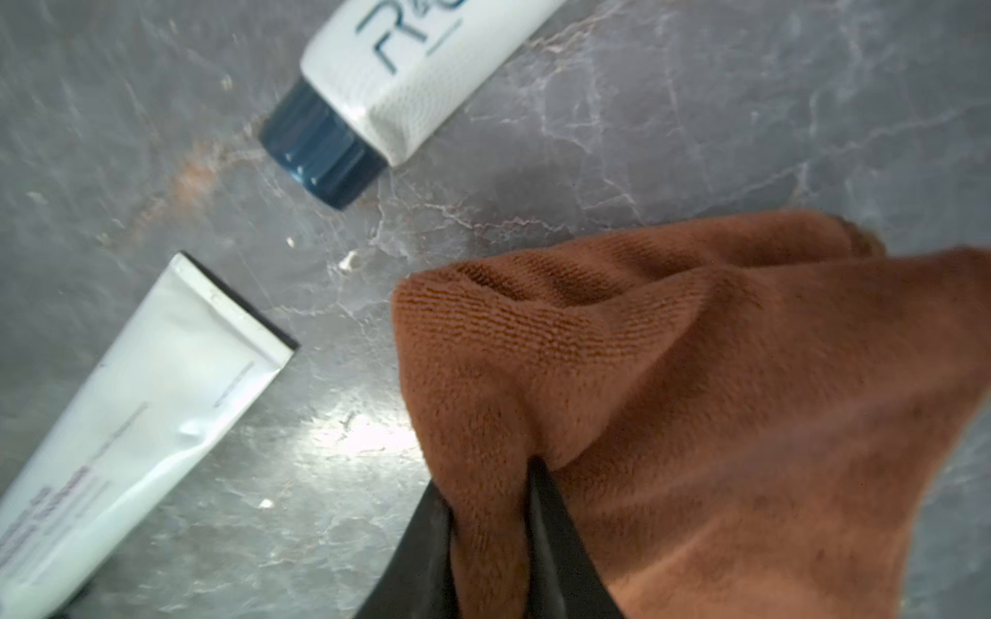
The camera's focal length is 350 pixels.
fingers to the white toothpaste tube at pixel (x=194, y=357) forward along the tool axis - 39 mm.
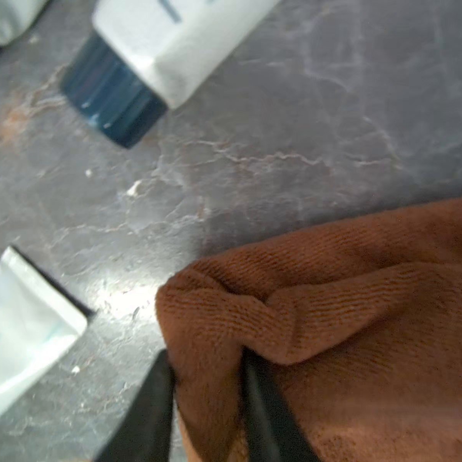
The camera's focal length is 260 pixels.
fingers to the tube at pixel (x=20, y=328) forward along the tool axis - 32 mm.
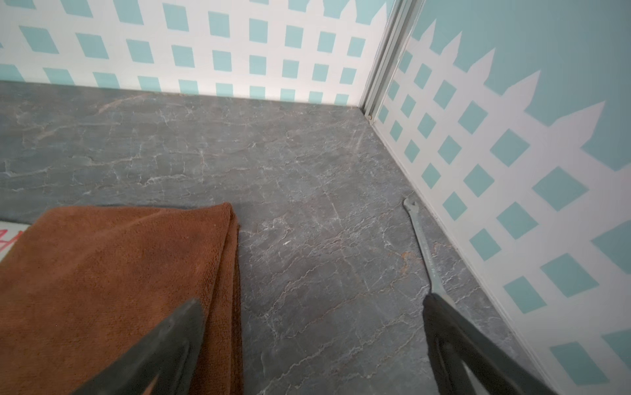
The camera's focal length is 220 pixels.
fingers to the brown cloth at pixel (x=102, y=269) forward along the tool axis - 48 mm.
